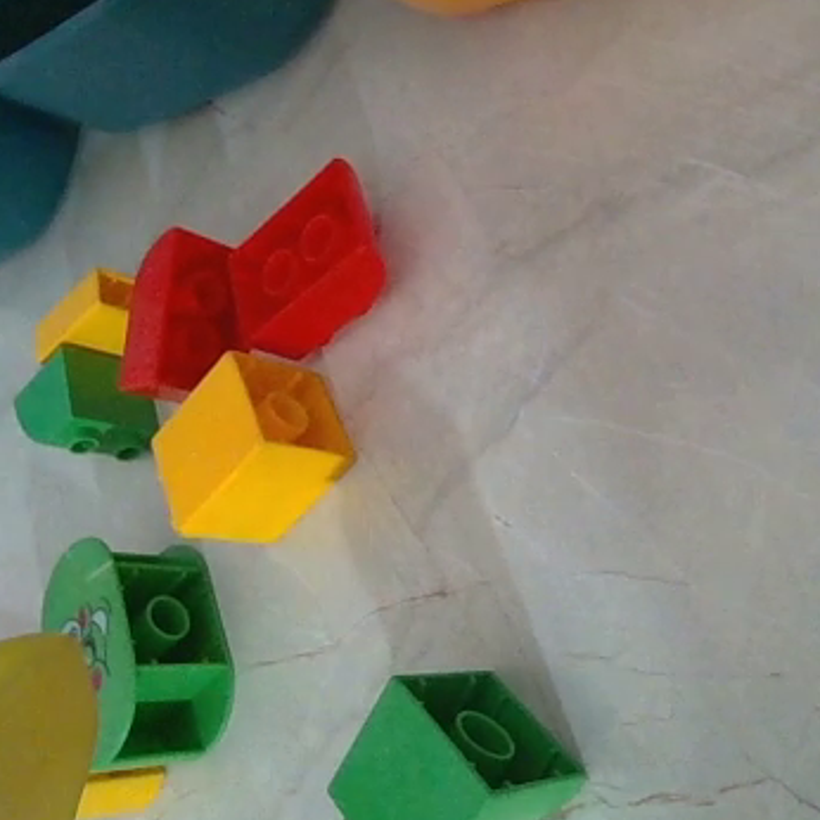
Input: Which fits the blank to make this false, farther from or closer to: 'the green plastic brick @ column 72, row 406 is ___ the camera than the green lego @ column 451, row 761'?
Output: Closer to.
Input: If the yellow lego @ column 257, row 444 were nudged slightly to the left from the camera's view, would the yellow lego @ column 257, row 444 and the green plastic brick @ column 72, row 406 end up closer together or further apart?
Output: Closer together.
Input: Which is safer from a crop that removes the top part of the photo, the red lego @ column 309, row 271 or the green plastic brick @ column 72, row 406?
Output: The green plastic brick.
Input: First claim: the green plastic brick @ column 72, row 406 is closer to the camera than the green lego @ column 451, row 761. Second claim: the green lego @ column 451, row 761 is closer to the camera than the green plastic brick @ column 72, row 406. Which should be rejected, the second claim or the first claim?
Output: The first claim.
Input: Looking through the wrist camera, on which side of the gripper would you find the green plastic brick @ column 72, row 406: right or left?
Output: Left.
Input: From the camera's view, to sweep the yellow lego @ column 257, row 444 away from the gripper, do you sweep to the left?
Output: Yes.
